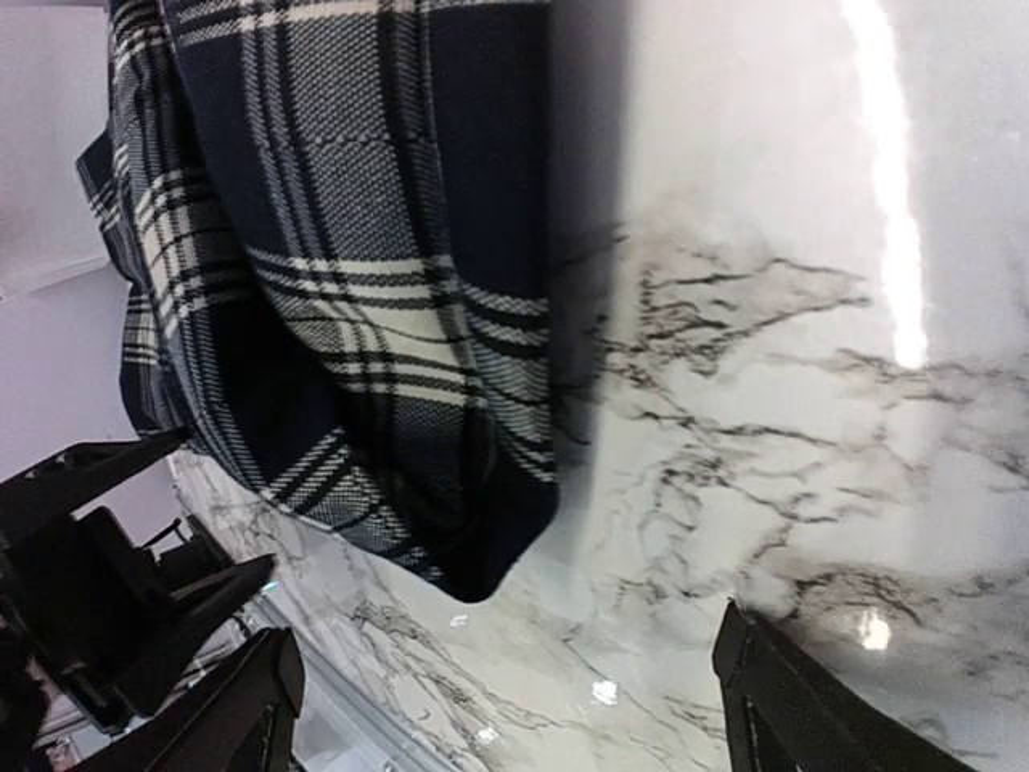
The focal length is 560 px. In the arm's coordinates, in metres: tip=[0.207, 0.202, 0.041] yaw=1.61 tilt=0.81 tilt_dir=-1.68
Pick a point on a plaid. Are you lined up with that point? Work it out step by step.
Plaid: pixel (315, 172)
Going straight down, the gripper lands at: (615, 578)
Error right in the picture ≈ -0.042 m
Error up in the picture ≈ 0.086 m
Picture right, in the arm's axes = (cos(yaw), sin(yaw)) = (cos(1.61), sin(1.61)) = (-0.039, 0.999)
Picture up, in the arm's axes = (-sin(yaw), cos(yaw)) = (-0.999, -0.039)
Move = error right × picture right + error up × picture up = -0.042 × (-0.039, 0.999) + 0.086 × (-0.999, -0.039) = (-0.084, -0.045) m
Goal = tip + move = (0.207, 0.202) + (-0.084, -0.045) = (0.123, 0.157) m
Length of the move = √((-0.084)² + (-0.045)²) = 0.095 m
Lined up (within 0.02 m)? 0.095 ≥ 0.02, so no
